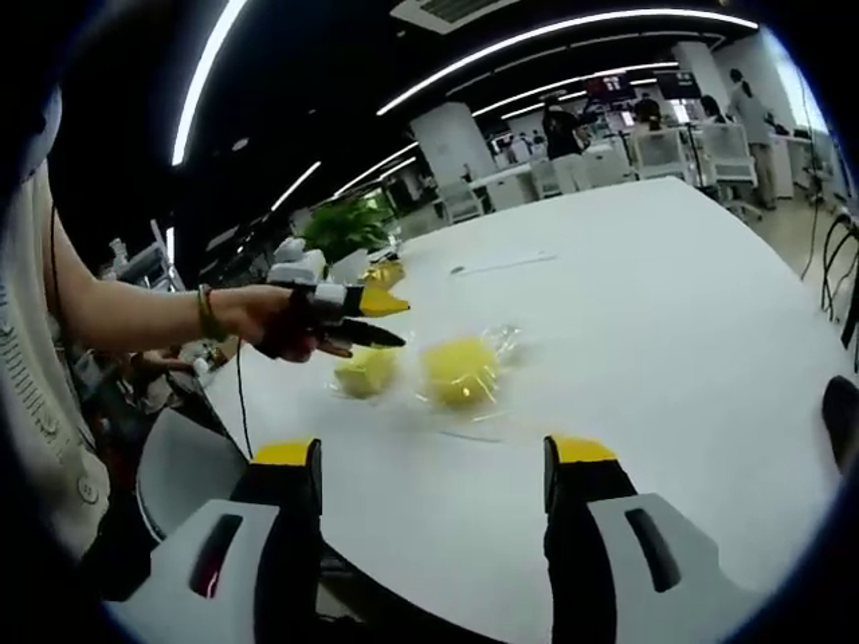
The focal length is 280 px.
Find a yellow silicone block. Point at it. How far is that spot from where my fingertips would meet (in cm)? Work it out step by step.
Where the fingertips would meet: pixel (455, 433), depth ≈ 12.8 cm
Yellow silicone block: pixel (461, 368), depth ≈ 30.0 cm
Ahead = object depth - fingertip depth = 30.0 - 12.8 = 17.2 cm
Right of the fingertips ≈ 2.0 cm
Down from the fingertips ≈ -0.2 cm
Straight-line distance = √(ahead² + right² + down²) = √(17.2² + 2.0² + (-0.2)²) = 17.3 cm
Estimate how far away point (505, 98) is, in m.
4.160
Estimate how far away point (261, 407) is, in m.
0.535
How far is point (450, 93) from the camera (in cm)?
413.4
